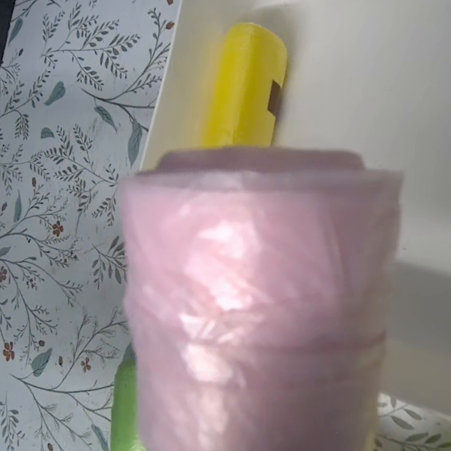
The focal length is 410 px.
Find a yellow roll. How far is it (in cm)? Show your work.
Location: (251, 67)
Edges: (215, 82), (280, 97)
Apparent size = √((280 − 215)² + (97 − 82)²) = 67 px
True size ≈ 4.3 cm
Depth = focal length × true size / apparent size = 410 × 4.3 / 67 = 26.3 cm
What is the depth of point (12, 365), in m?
0.40
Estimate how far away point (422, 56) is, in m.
0.25
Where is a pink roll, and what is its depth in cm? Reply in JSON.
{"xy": [259, 232], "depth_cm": 5.5}
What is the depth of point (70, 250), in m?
0.38
